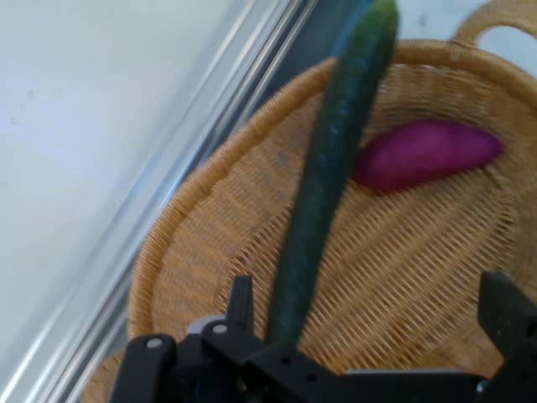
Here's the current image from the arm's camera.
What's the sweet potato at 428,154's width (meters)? 0.049 meters
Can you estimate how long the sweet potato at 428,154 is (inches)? 4.1 inches
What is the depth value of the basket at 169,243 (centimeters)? 43.3 centimeters
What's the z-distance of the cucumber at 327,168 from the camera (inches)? 15.2 inches
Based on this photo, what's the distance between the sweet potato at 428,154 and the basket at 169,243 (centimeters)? 22.3 centimeters
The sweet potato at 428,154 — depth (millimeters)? 389 millimeters
